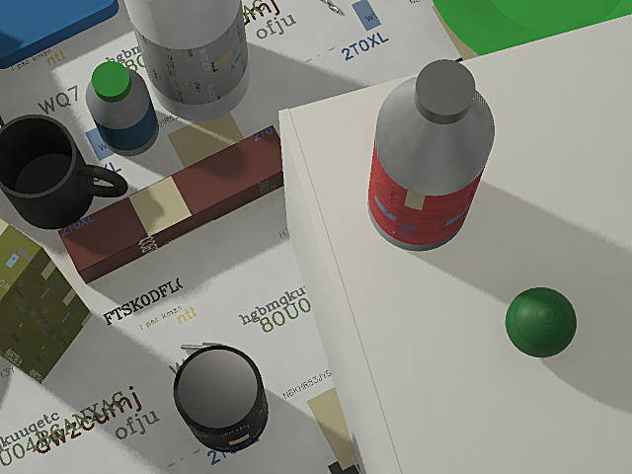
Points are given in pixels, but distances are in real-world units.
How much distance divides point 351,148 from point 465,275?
0.111 m

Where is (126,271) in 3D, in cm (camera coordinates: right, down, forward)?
(-15.9, 2.9, 113.8)

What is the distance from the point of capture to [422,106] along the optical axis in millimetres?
674

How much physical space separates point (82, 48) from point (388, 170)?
0.534m

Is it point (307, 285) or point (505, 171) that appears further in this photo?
point (307, 285)

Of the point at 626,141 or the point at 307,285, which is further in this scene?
the point at 307,285

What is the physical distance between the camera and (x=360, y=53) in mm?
1191

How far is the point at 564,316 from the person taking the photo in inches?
31.56

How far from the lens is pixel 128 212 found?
1.110m

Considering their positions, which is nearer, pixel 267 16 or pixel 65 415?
pixel 65 415

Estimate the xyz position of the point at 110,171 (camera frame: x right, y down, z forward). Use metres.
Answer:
(-0.165, -0.053, 1.084)

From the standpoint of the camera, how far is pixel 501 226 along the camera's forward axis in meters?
0.858

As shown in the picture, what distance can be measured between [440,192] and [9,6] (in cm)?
60.4

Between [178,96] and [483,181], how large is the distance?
0.348 metres

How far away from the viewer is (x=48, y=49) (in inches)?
46.95

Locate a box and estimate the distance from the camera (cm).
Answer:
(175, 205), 111.1 cm

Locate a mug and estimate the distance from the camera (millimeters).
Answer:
(43, 166), 1159 millimeters

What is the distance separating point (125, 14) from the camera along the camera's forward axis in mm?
1202

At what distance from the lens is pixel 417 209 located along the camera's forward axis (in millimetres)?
769
